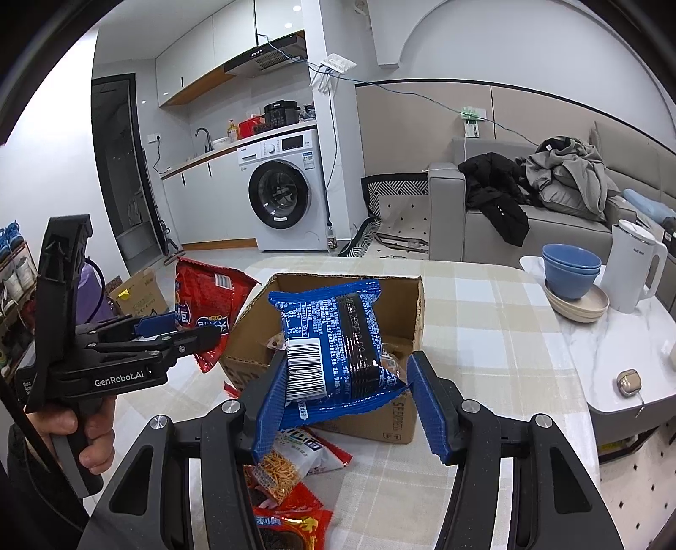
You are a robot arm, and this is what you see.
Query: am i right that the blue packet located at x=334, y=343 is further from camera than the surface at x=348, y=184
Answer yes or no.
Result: No.
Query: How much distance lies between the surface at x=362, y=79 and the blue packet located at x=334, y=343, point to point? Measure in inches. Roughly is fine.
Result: Around 93 in.
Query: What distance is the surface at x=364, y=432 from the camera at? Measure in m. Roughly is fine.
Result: Around 0.25 m.
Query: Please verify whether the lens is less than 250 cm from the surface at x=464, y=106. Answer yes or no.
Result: Yes.
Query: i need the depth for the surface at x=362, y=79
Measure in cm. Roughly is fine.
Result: Around 162 cm.
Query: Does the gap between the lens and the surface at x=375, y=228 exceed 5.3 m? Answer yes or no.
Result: No.
